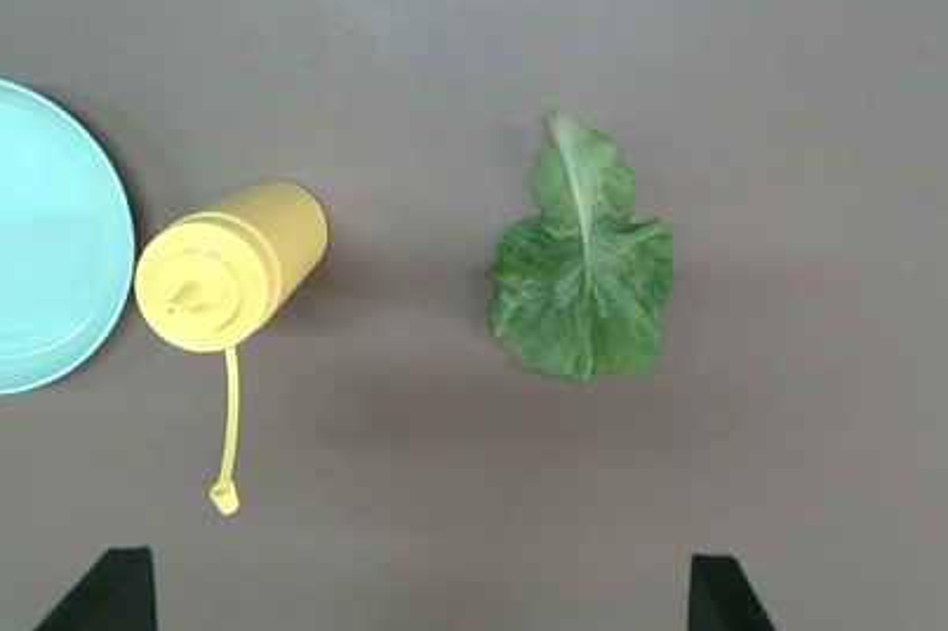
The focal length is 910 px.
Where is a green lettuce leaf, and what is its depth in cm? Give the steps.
Location: (582, 276)
Endpoints: (554, 374), (624, 162)
Apparent size = sqrt((624 - 554)**2 + (374 - 162)**2) = 223 px
Actual size ~ 14.2 cm
Depth = focal length * actual size / apparent size = 910 * 14.2 / 223 = 57.9 cm
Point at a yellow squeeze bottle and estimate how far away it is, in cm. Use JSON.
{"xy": [227, 264], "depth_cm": 40.9}
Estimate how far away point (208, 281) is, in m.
0.41
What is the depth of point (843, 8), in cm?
55.6
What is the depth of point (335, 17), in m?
0.55
